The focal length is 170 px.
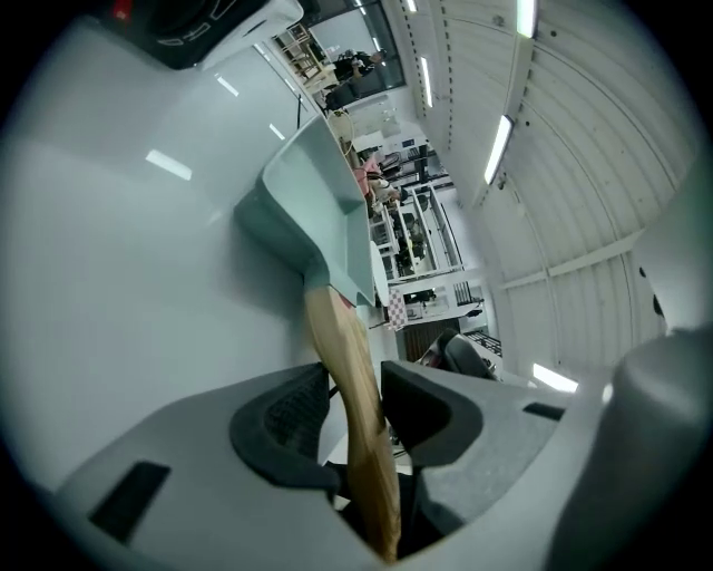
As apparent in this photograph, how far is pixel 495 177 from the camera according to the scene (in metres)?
1.860

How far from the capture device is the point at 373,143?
4.374 m

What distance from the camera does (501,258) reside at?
2.698m

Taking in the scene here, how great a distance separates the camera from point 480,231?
3.114 meters

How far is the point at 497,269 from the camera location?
285.8 centimetres

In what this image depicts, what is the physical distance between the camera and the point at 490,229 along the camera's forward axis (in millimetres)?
2871

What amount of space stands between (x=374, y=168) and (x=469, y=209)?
101.21 inches

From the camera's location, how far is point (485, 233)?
10.033 feet

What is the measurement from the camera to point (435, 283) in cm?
343.1

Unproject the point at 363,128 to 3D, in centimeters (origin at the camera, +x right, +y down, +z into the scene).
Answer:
(24.1, -440.2, 384.2)

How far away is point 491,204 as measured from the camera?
256.1 cm

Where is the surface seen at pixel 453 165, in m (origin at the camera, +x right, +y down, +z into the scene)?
(2.498, -2.954, 3.406)

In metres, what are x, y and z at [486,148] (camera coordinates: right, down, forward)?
(2.289, -2.333, 2.028)
